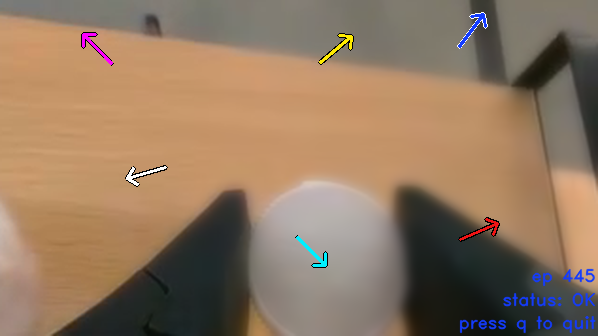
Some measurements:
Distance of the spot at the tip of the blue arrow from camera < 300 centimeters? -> Yes.
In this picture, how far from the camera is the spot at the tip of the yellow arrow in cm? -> About 138.7 centimeters.
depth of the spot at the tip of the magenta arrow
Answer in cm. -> About 19.5 centimeters.
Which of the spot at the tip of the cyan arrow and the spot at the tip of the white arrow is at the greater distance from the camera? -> The spot at the tip of the white arrow.
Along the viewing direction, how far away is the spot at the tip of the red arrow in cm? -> About 19.2 centimeters.
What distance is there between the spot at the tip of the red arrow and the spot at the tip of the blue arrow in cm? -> About 143.9 centimeters.
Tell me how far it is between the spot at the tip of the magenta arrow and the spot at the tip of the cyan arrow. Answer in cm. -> About 13.7 centimeters.
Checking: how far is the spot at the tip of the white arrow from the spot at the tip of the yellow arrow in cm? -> About 125.7 centimeters.
